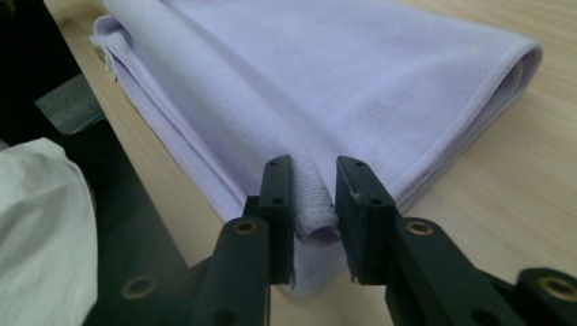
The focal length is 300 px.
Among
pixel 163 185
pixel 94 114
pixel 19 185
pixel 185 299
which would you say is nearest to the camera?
pixel 185 299

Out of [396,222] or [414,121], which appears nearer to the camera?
[396,222]

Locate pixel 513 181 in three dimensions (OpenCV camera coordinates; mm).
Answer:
(111, 9, 144)

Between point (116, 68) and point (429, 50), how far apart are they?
0.849 ft

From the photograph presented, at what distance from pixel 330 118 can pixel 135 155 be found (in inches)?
5.66

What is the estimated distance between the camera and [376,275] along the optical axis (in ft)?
0.254

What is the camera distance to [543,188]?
0.139 meters

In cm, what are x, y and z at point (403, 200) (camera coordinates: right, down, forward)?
(5.3, 1.7, 13.6)

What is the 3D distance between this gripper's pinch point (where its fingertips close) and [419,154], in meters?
0.066

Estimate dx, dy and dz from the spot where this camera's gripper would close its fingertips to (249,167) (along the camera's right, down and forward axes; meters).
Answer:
(-0.028, -0.004, 0.038)

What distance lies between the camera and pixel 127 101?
0.835ft

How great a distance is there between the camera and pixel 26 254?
235 mm

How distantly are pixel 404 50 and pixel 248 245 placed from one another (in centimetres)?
18.0

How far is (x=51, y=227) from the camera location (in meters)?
0.252

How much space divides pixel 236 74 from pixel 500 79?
0.135m

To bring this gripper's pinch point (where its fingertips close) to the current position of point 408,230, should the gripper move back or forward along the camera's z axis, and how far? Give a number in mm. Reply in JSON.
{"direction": "back", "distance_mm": 45}

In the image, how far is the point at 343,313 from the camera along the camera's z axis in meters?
0.131

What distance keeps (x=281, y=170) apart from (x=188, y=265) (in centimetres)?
9.9

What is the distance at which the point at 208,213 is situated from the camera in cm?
17.4

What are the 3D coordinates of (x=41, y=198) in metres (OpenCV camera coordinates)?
(-0.215, 0.032, 0.256)

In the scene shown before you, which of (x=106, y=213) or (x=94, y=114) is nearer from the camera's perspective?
(x=106, y=213)

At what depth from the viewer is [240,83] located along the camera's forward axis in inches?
6.30

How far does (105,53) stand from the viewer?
0.285 m

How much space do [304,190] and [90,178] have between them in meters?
0.295

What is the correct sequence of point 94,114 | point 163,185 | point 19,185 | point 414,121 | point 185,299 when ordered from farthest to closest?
point 94,114
point 19,185
point 163,185
point 414,121
point 185,299

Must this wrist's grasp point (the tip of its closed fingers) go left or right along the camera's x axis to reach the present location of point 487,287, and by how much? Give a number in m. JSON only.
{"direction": "right", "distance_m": 0.026}

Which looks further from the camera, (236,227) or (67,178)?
(67,178)
